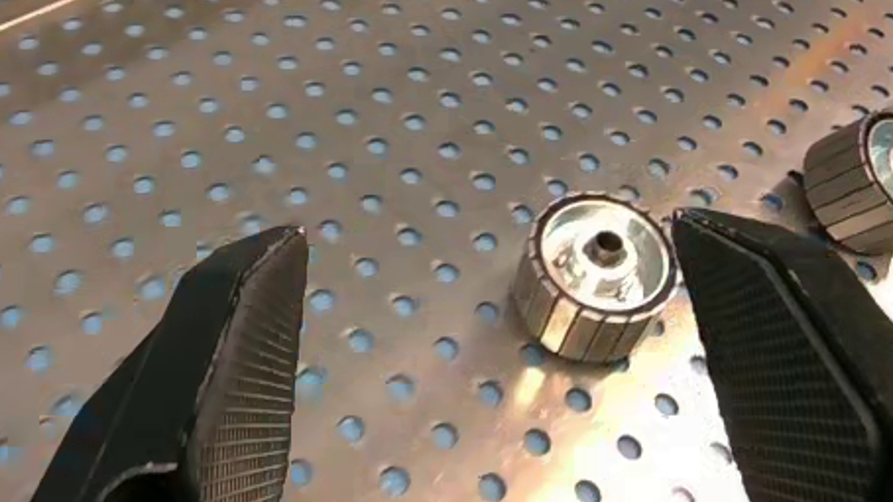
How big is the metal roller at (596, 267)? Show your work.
True size ≈ 4.0 cm
Endpoints: (545, 345), (636, 209)
Apparent size = √((636 − 545)² + (345 − 209)²) = 164 px
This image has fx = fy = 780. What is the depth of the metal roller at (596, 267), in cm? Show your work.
Distance from the camera = focal length × true size / apparent size = 780 × 4.0 / 164 = 19.0 cm
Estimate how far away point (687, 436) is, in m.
0.180
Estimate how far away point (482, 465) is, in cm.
17.1
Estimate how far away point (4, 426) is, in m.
0.163
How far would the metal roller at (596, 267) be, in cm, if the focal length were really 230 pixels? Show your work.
Distance from the camera = focal length × true size / apparent size = 230 × 4.0 / 164 = 5.6 cm
